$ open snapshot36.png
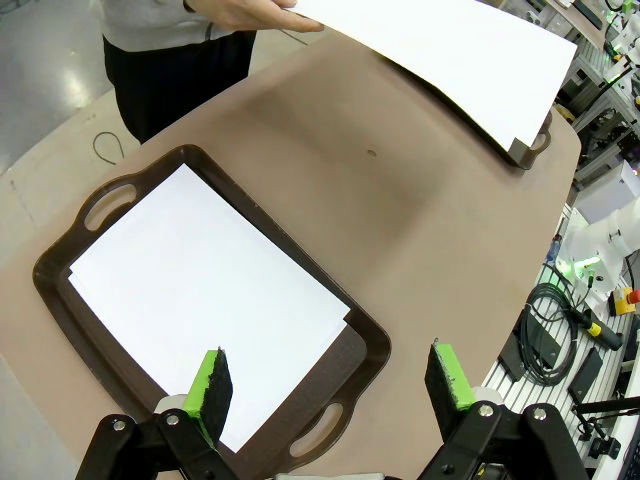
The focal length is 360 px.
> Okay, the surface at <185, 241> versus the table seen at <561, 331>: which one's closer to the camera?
the surface at <185, 241>
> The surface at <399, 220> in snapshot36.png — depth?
526 mm
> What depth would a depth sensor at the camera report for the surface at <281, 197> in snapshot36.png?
494 mm
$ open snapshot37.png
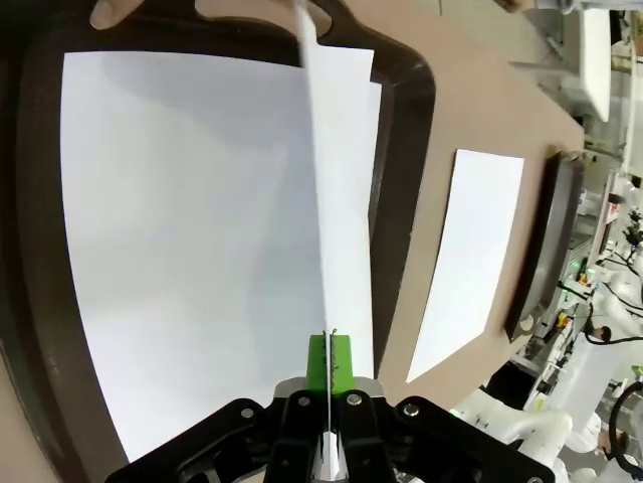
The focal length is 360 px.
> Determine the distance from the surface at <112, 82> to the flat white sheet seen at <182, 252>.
102 mm
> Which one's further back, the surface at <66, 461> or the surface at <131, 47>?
the surface at <66, 461>
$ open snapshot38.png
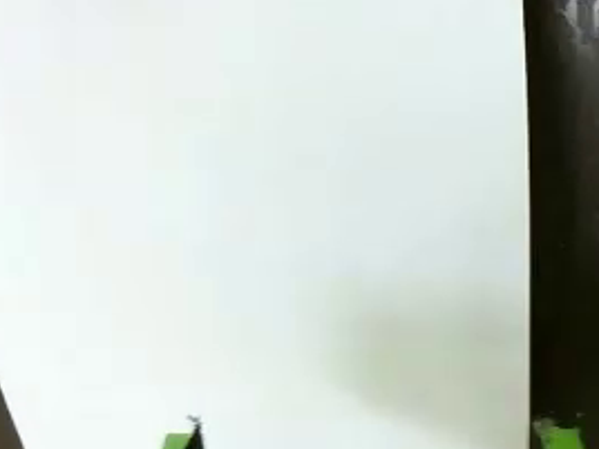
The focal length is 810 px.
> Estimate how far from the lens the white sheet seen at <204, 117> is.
186 mm
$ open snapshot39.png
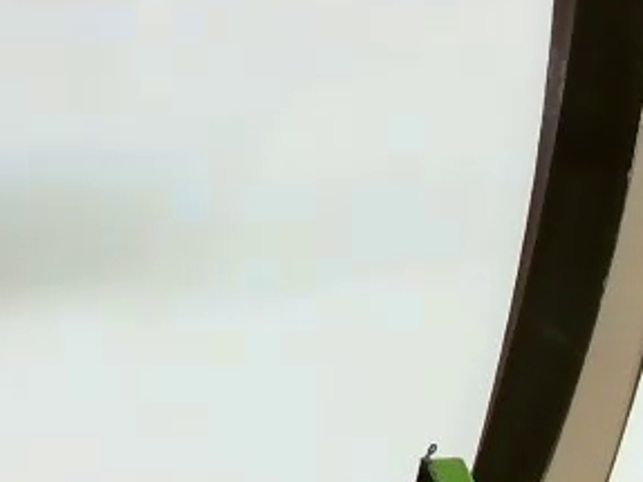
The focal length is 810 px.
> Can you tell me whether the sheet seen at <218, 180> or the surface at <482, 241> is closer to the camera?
the sheet seen at <218, 180>
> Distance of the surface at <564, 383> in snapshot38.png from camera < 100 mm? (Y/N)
N
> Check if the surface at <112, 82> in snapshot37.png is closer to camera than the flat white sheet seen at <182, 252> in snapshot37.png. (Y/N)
Y
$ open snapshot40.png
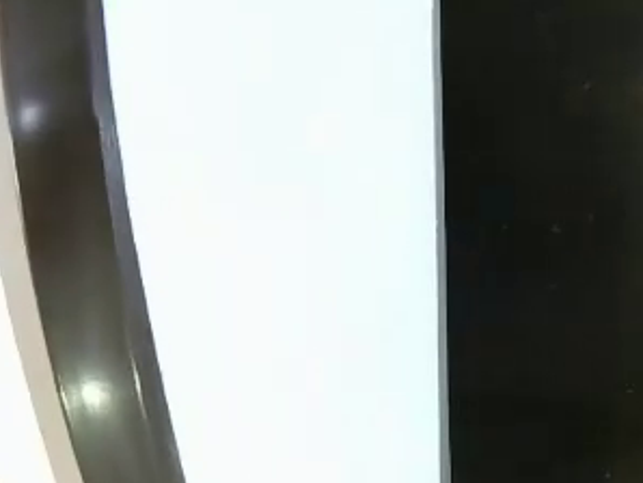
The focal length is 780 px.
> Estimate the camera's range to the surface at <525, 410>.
170 mm
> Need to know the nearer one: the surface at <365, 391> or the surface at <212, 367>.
the surface at <365, 391>
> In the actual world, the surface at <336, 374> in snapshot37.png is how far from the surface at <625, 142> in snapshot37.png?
3552 mm
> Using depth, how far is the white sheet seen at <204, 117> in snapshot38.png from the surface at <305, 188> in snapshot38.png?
30 mm
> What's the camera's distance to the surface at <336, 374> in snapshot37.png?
114 mm
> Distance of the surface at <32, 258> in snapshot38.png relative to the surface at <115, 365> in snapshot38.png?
42 mm
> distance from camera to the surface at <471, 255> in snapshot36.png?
536 mm
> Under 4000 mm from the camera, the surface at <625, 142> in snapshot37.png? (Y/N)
Y
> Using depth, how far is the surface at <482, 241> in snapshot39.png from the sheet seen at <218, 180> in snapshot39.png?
111 mm
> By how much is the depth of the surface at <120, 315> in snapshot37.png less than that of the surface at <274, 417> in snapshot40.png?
54 mm
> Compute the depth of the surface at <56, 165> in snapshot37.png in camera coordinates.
139 mm
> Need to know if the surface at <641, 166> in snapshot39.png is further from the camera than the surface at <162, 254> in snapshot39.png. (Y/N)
Y
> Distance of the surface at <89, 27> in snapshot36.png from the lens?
1664 mm
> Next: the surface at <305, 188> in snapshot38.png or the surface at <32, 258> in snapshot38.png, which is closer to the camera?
the surface at <305, 188> in snapshot38.png
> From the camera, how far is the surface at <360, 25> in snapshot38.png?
155 mm
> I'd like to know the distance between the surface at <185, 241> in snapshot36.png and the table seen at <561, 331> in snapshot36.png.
823 mm
